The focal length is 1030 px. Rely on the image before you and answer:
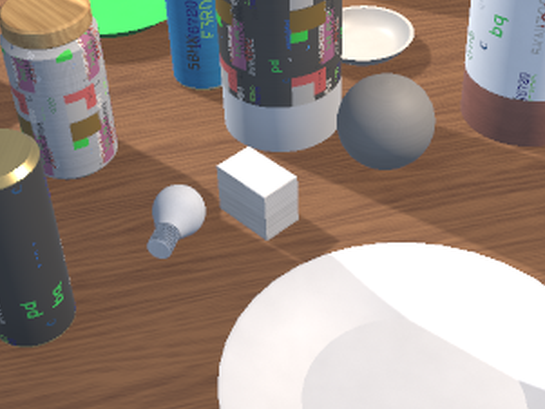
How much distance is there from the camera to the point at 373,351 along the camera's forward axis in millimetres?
607

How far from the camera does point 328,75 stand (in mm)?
726

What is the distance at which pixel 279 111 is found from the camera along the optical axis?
2.389 feet

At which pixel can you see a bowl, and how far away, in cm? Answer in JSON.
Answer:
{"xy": [373, 35], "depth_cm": 85.6}

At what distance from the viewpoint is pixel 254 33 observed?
688 mm

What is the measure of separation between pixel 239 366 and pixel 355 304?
8.8 cm

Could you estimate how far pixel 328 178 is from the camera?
2.392ft

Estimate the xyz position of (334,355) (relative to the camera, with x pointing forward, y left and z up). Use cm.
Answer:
(60.5, -3.5, -8.7)

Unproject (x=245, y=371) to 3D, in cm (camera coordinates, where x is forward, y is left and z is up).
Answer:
(58.1, 1.6, -9.4)

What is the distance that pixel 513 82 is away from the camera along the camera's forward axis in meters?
0.71

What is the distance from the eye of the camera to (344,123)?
0.70m

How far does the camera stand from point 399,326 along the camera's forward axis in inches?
24.42

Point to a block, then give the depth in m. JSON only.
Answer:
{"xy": [258, 192], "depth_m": 0.661}

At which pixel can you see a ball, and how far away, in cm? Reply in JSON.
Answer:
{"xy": [386, 122], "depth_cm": 68.7}
